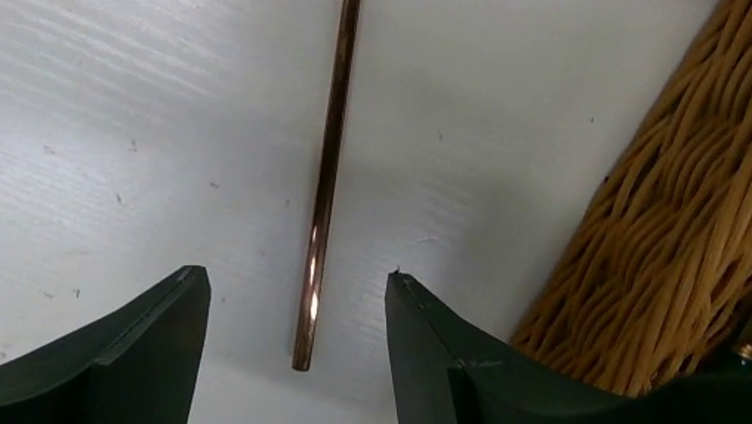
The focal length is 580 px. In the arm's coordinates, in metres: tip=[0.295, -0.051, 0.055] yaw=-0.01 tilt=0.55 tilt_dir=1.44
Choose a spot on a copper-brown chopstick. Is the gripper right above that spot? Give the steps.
Copper-brown chopstick: at (310, 300)
Going straight down, the gripper lands at: (287, 222)
Error right in the image ≈ 0.007 m
Error up in the image ≈ -0.029 m
Image right, in the arm's axes = (cos(yaw), sin(yaw)) = (cos(-0.01), sin(-0.01)) = (1.000, -0.010)
Image up, in the arm's axes = (-sin(yaw), cos(yaw)) = (0.010, 1.000)
Move = error right × image right + error up × image up = 0.007 × (1.000, -0.010) + (-0.029) × (0.010, 1.000) = (0.007, -0.029) m
Goal = tip + move = (0.295, -0.051) + (0.007, -0.029) = (0.302, -0.080) m
Length of the move = √(0.007² + (-0.029)²) = 0.030 m
Lined up (within 0.02 m)? 0.030 ≥ 0.02, so no
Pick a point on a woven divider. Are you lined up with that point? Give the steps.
Woven divider: at (668, 257)
Going straight down, the gripper lands at: (287, 222)
Error right in the image ≈ 0.098 m
Error up in the image ≈ 0.007 m (measured parallel to the ground, though from here the point appears below the landing spot)
Image right, in the arm's axes = (cos(yaw), sin(yaw)) = (cos(-0.01), sin(-0.01)) = (1.000, -0.010)
Image up, in the arm's axes = (-sin(yaw), cos(yaw)) = (0.010, 1.000)
Move = error right × image right + error up × image up = 0.098 × (1.000, -0.010) + 0.007 × (0.010, 1.000) = (0.098, 0.006) m
Goal = tip + move = (0.295, -0.051) + (0.098, 0.006) = (0.393, -0.045) m
Length of the move = √(0.098² + 0.006²) = 0.098 m
Lined up (within 0.02 m)? 0.098 ≥ 0.02, so no
